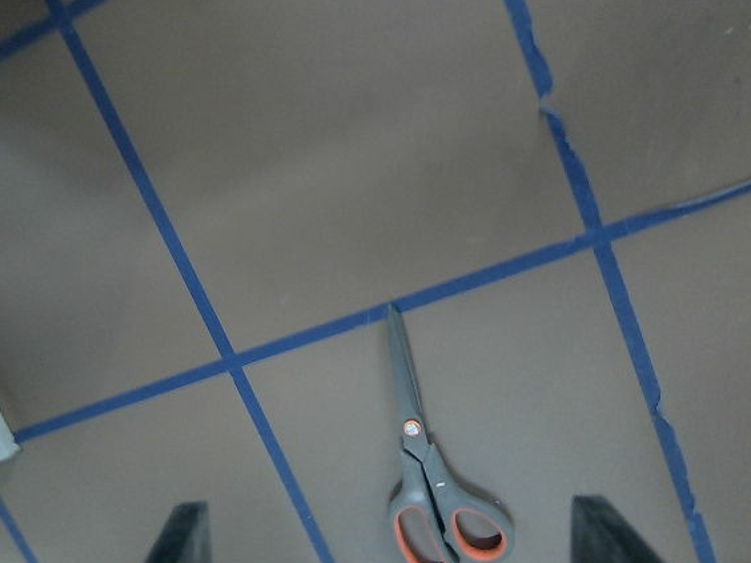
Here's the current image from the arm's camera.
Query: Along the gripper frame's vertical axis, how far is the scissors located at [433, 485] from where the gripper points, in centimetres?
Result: down: 8.8 centimetres
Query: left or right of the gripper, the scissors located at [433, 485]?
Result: right
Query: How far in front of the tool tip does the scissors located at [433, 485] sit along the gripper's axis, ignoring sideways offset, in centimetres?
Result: ~22.8 centimetres
